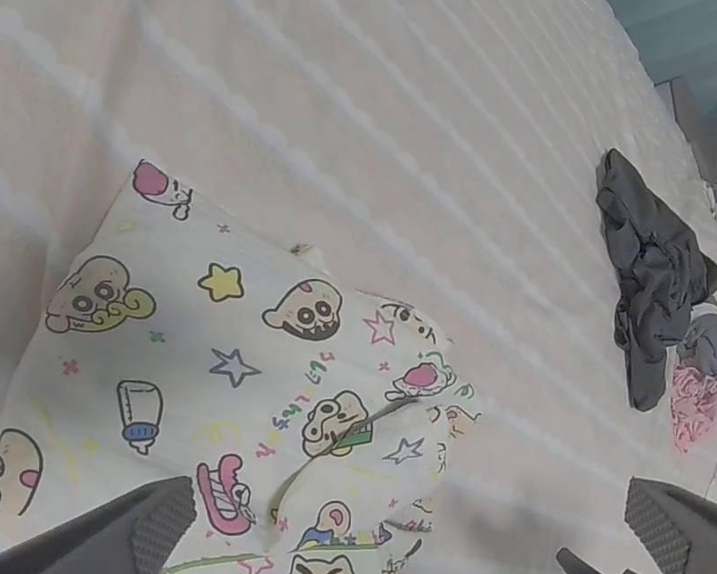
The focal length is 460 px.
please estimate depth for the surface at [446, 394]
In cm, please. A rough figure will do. 34 cm.
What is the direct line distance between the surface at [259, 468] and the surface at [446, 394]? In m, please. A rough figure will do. 0.15 m.
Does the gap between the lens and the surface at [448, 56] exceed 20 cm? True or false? True.
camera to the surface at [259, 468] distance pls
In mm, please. 261 mm.
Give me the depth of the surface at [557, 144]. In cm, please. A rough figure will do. 63 cm.
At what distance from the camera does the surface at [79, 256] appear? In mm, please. 217 mm.
